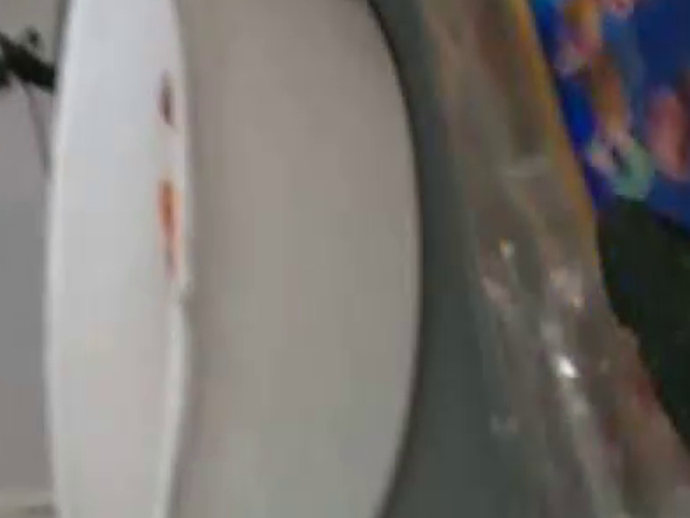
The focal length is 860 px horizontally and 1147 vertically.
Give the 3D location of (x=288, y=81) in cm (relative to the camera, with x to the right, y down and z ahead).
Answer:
(-1.7, -4.0, 25.6)

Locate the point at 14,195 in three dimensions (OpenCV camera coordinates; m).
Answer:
(-0.385, -0.055, 0.956)

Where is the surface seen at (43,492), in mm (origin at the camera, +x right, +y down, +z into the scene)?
(-327, 192, 900)

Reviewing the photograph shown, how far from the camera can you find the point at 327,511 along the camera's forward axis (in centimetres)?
27.7

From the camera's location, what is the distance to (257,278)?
23.4cm

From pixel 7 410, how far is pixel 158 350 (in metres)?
0.584

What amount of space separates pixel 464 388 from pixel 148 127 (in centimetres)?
19.8

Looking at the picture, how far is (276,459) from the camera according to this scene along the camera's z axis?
250 millimetres

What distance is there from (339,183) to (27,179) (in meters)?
0.802

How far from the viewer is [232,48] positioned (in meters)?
0.246

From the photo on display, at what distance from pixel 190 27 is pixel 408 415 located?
118mm

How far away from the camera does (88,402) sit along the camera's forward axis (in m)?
0.387

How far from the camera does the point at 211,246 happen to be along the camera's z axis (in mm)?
224

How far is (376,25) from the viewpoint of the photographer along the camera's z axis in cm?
30.2

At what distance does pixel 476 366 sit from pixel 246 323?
0.071 m

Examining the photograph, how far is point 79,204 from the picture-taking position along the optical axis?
15.68 inches

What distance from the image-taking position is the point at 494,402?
0.835ft
